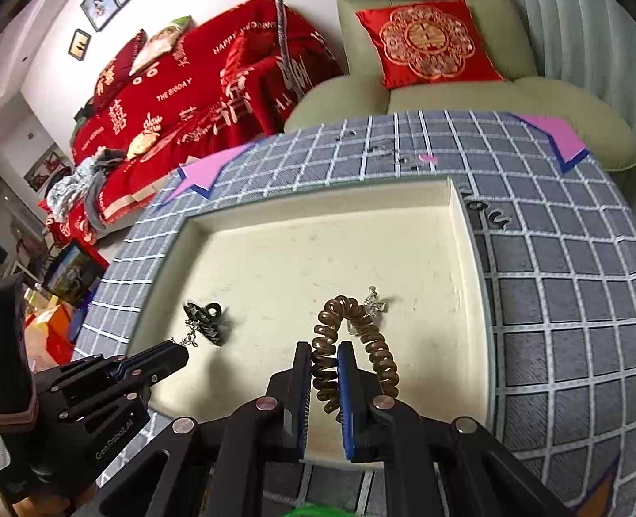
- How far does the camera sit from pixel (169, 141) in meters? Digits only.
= 1.05
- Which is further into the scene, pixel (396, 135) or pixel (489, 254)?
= pixel (396, 135)
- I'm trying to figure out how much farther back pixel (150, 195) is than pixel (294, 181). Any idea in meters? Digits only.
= 0.85
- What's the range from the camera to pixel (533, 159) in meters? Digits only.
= 0.23
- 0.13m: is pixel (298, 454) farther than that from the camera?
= nope
